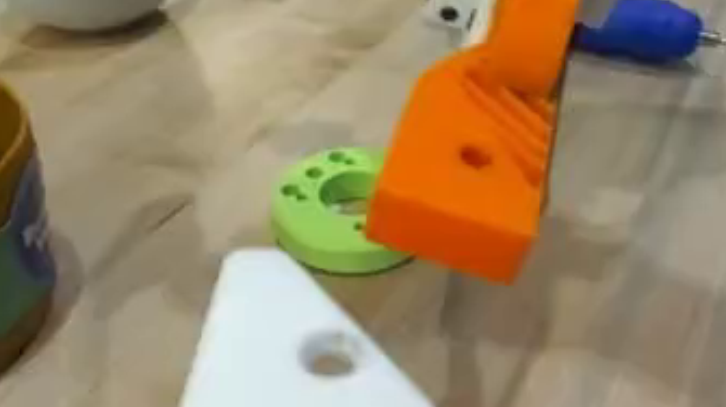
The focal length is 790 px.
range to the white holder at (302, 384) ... 13 cm
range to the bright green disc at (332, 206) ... 44 cm
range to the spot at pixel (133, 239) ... 43 cm
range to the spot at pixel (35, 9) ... 59 cm
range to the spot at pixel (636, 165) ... 47 cm
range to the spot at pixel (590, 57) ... 57 cm
